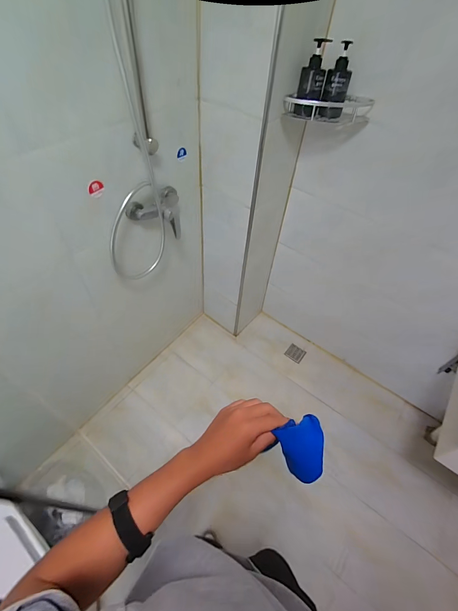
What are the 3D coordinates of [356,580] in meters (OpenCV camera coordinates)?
(0.526, 1.132, 1.170)

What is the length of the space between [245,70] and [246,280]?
37.54 inches

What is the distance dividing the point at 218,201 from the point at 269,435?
1003mm

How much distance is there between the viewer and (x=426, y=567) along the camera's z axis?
3.758ft

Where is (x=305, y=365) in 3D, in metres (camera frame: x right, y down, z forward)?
(0.454, 0.356, 1.681)

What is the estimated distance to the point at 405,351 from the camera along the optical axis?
1635 millimetres

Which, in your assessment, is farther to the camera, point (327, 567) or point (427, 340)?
point (427, 340)

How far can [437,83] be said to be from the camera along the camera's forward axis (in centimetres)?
98.3

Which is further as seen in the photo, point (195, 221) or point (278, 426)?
point (195, 221)

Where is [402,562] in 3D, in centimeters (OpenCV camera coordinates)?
(70.5, 104.2, 115.3)

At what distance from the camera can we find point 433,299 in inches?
56.49

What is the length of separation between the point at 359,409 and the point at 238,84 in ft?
5.155

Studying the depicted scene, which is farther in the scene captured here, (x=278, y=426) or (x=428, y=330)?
(x=428, y=330)

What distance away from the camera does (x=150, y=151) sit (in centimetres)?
85.0

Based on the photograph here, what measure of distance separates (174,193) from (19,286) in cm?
58.3

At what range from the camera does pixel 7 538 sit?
818 millimetres

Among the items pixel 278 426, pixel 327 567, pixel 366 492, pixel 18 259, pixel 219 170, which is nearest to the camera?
pixel 278 426

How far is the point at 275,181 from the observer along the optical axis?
122.8 cm

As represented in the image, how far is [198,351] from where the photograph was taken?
1.681 meters

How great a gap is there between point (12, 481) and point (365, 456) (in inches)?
60.22

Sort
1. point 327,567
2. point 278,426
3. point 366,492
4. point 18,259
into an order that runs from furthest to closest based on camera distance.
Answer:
point 366,492, point 327,567, point 18,259, point 278,426

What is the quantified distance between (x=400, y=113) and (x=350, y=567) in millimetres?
1871

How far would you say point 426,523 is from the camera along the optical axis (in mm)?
1313
